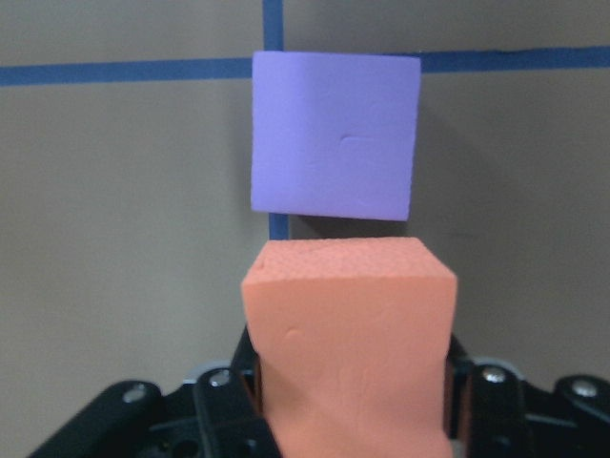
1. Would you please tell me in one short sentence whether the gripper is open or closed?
The gripper is closed around an object.
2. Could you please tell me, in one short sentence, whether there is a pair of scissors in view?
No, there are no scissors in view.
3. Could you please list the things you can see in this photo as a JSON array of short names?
["orange block", "purple block", "blue tape lines", "grey surface", "black gripper fingers"]
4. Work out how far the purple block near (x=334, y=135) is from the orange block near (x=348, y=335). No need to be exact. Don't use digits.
three inches
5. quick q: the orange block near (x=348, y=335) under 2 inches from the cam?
no
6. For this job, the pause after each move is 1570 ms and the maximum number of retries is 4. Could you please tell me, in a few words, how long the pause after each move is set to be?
1570 ms
